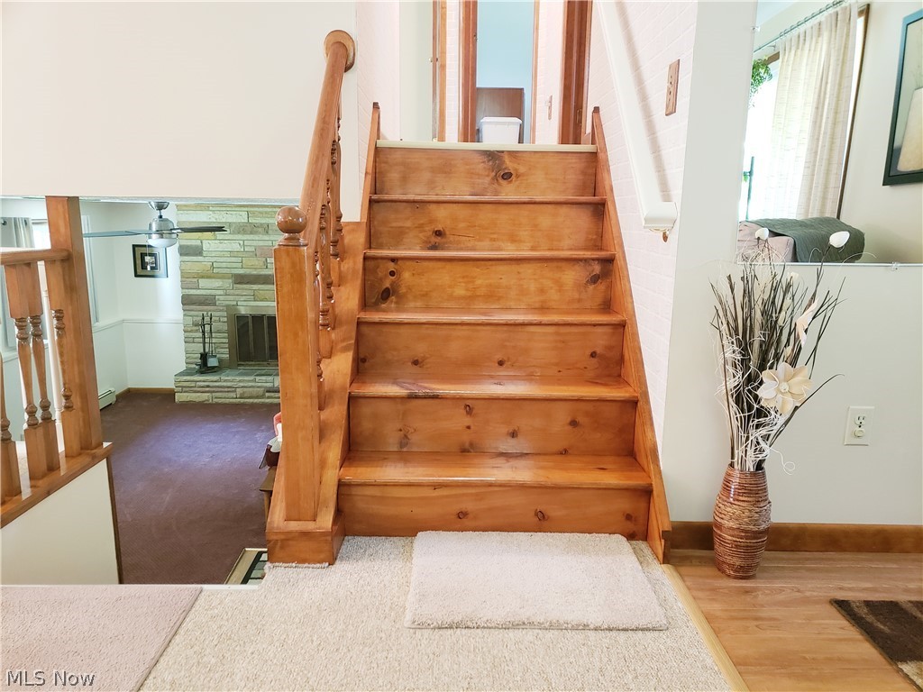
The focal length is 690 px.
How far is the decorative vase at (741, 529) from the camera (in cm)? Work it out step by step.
Edges: (747, 471), (735, 579)
True size ≈ 29.8 cm
Apparent size = √((747 − 735)² + (579 − 471)²) = 109 px
Distance from the camera = focal length × true size / apparent size = 690 × 29.8 / 109 = 188.6 cm
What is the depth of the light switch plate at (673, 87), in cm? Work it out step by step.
Edges: (674, 61), (669, 115)
True size ≈ 15.4 cm
Apparent size = √((674 − 669)² + (115 − 61)²) = 54 px
Distance from the camera = focal length × true size / apparent size = 690 × 15.4 / 54 = 196.8 cm
